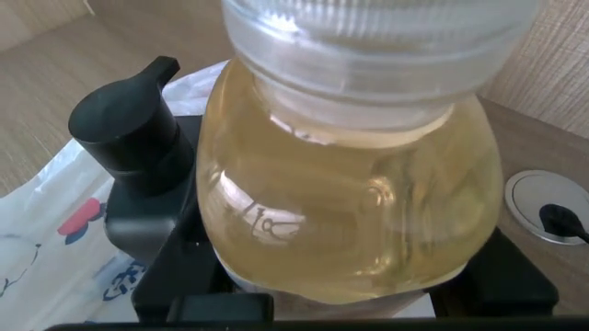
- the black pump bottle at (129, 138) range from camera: 10.4 centimeters
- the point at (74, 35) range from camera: 42.6 centimeters
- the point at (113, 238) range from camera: 12.4 centimeters
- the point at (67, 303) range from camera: 18.3 centimeters
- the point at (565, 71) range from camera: 21.8 centimeters
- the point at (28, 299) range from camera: 17.5 centimeters
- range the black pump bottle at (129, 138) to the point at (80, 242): 13.2 centimeters
